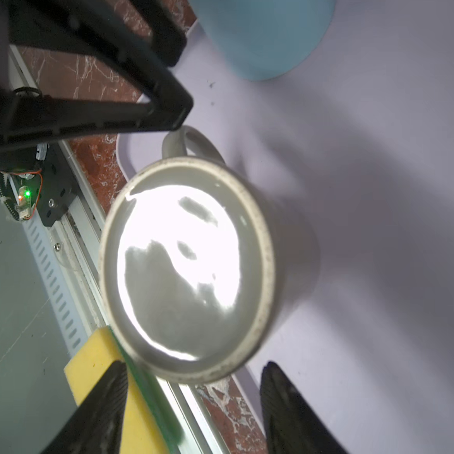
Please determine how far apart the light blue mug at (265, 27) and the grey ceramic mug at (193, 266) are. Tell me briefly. Looks like 14.3 centimeters.
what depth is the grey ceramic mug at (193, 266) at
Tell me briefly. 9.1 centimeters, roughly.
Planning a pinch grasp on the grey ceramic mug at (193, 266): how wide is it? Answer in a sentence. It measures about 7.1 centimeters.
